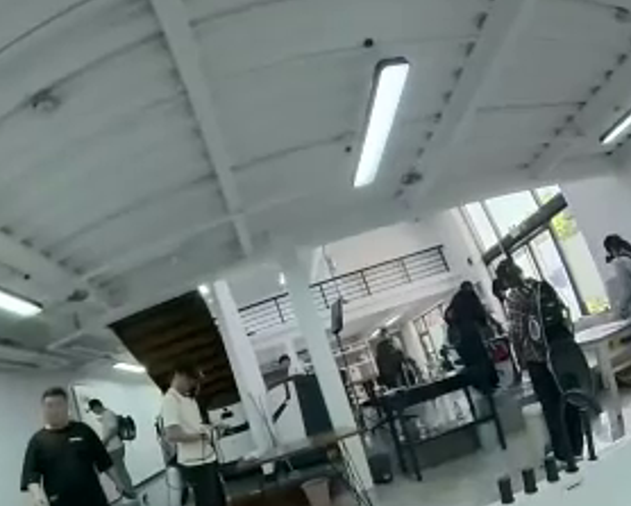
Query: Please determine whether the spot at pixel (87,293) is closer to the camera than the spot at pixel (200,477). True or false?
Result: false
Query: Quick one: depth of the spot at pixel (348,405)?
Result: approx. 3.25 m
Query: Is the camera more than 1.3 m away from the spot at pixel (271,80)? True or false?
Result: true
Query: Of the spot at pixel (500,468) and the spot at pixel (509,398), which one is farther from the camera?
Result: the spot at pixel (509,398)
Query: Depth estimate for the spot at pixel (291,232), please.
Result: approx. 3.80 m
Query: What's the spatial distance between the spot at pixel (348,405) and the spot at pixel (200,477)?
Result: approx. 1.65 m
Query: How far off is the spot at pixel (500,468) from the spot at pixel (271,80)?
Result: approx. 3.29 m
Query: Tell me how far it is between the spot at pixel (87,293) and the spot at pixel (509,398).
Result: approx. 4.28 m
